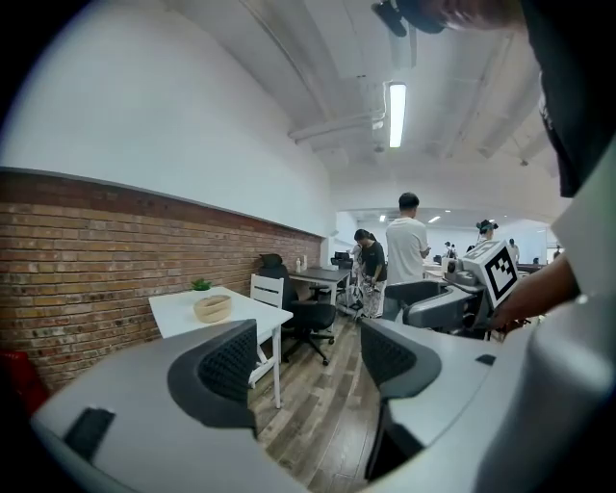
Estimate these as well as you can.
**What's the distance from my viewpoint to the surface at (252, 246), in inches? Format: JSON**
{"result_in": 62.4}

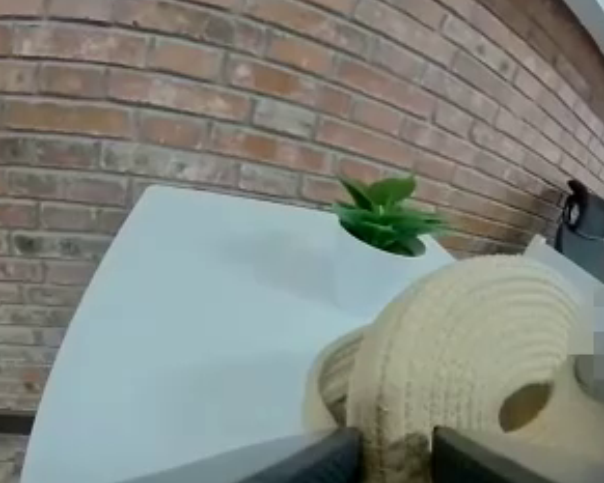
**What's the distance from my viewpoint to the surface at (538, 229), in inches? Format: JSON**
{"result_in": 35.8}

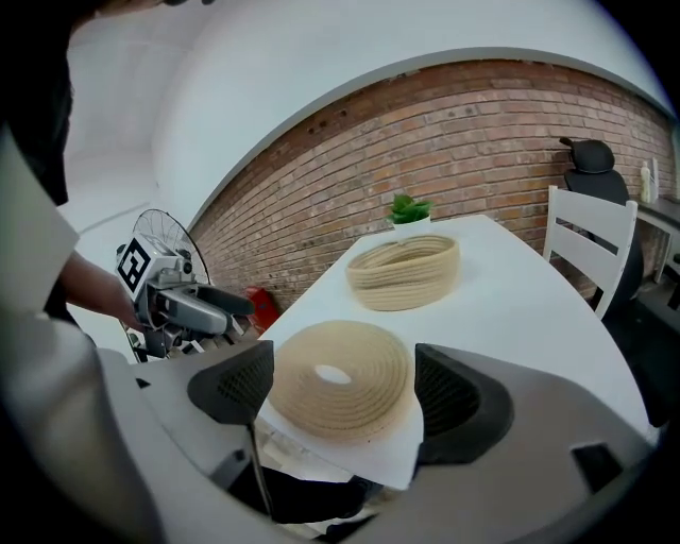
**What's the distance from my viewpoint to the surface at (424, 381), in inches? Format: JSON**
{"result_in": 2.7}

